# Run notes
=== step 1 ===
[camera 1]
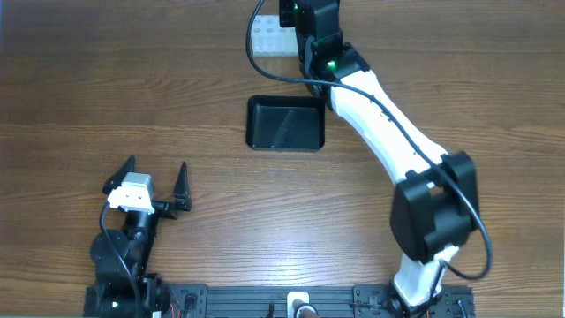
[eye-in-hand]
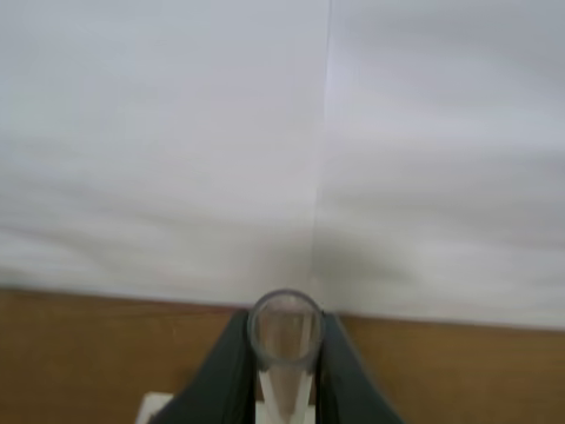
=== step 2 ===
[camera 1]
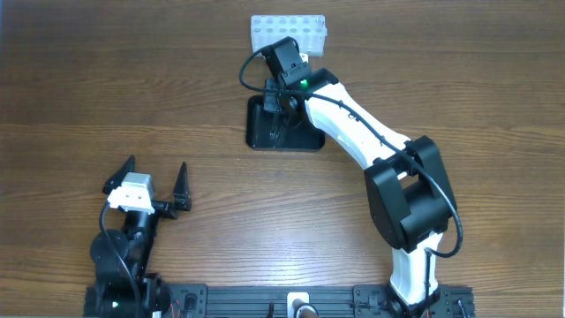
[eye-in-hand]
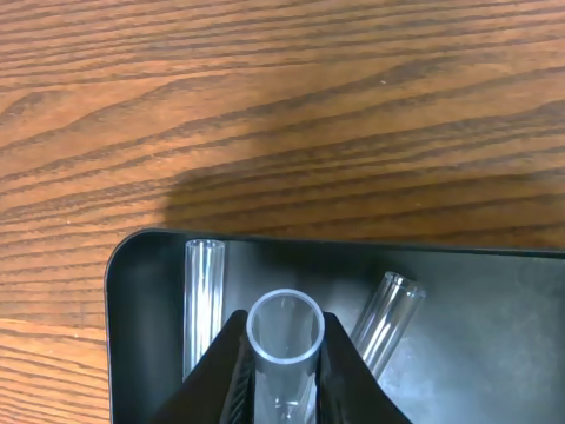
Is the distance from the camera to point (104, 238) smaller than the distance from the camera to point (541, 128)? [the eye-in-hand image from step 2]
Nope.

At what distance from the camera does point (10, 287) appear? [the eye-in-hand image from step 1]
47.5cm.

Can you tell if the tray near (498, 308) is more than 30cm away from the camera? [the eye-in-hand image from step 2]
Nope.

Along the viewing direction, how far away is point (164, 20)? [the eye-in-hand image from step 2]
17.8cm.

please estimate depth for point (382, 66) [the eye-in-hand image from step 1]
25.6cm.

